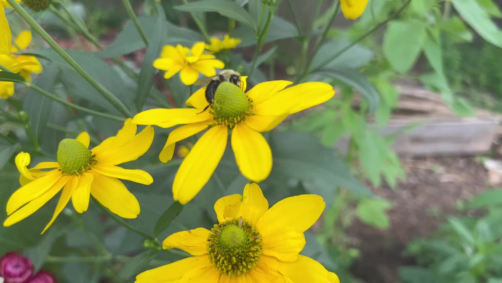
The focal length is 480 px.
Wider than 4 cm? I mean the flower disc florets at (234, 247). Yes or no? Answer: No.
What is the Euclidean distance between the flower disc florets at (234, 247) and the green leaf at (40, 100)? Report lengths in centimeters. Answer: 14 cm.
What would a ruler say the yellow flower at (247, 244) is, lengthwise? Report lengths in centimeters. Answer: 8 cm.
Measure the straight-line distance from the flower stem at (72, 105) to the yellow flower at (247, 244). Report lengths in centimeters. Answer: 10 cm.
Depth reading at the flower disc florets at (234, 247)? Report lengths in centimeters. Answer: 18 cm.
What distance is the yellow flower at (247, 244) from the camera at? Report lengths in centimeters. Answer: 19 cm.
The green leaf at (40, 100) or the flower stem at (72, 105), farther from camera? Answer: The green leaf.
